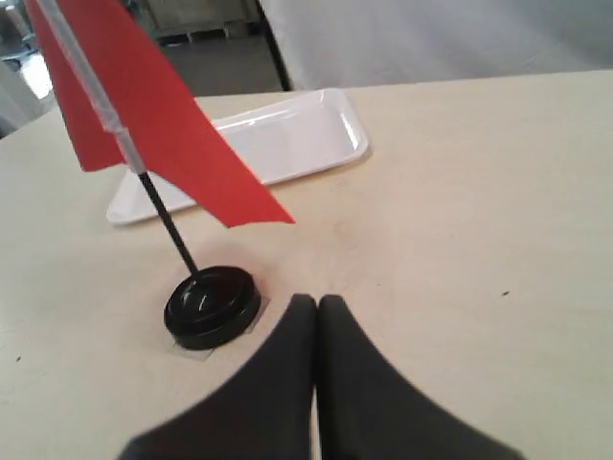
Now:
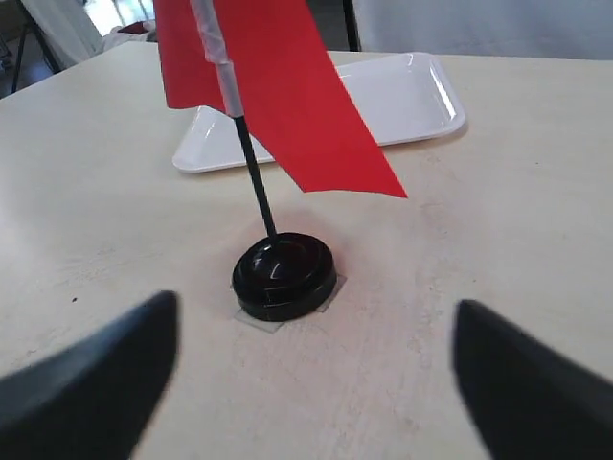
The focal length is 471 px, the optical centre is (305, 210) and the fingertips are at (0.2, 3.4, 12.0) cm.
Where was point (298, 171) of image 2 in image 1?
[217, 210]
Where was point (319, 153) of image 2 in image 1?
[225, 193]
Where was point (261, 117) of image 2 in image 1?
[172, 169]
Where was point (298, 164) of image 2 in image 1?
[214, 205]
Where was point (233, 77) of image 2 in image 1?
[130, 141]
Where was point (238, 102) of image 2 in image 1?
[139, 161]
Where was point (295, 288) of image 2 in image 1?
[221, 315]
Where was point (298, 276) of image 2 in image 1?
[222, 304]
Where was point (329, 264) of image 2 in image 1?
[250, 289]
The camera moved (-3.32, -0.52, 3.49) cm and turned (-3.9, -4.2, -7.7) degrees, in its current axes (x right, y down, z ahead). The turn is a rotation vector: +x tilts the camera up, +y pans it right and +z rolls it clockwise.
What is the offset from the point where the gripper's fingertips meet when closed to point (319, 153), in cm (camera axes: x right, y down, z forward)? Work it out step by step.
Match in image 1: (225, 193)
Lens distortion: small
With the camera's turn undone = (225, 193) rotated by (3.9, 4.2, 7.7) degrees = (265, 153)
Parallax in x = 265 − 319 = -54 px
Pixels from centre = 265 − 305 = -40 px
Depth = (focal length × move right − pixels from centre × move ahead) ÷ parallax = (471 × (-3.32) − (-40) × 3.49) ÷ (-54) = (-1563.72 − (-139.6)) ÷ (-54) = -1424.12 ÷ (-54) = 26.4 cm
Right of the camera = (x − centre x) × depth ÷ focal length = (319 − 305) × 26.4 ÷ 471 = 0.8 cm
Down from the camera = (y − centre y) × depth ÷ focal length = (153 − 210) × 26.4 ÷ 471 = -3.2 cm
From the fingertips = (right, down, depth) − fingertips = (0.8, -3.2, 26.4) − (0.2, 3.4, 12.0) = (0.6, -6.6, 14.4) cm
Would closing now pinch that exact spot? no
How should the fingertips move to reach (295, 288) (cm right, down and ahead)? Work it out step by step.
Match in image 1: (221, 315)
Lens distortion: small
With the camera's turn undone = (221, 315) rotated by (3.9, 4.2, 7.7) degrees = (246, 271)
Parallax in x = 246 − 295 = -49 px
Pixels from centre = 246 − 305 = -59 px
Depth = (focal length × move right − pixels from centre × move ahead) ÷ parallax = (471 × (-3.32) − (-59) × 3.49) ÷ (-49) = (-1563.72 − (-205.91)) ÷ (-49) = -1357.81 ÷ (-49) = 27.7 cm
Right of the camera = (x − centre x) × depth ÷ focal length = (295 − 305) × 27.7 ÷ 471 = -0.6 cm
Down from the camera = (y − centre y) × depth ÷ focal length = (288 − 210) × 27.7 ÷ 471 = 4.6 cm
From the fingertips = (right, down, depth) − fingertips = (-0.6, 4.6, 27.7) − (0.2, 3.4, 12.0) = (-0.8, 1.2, 15.7) cm
Would closing now pinch that exact spot? no
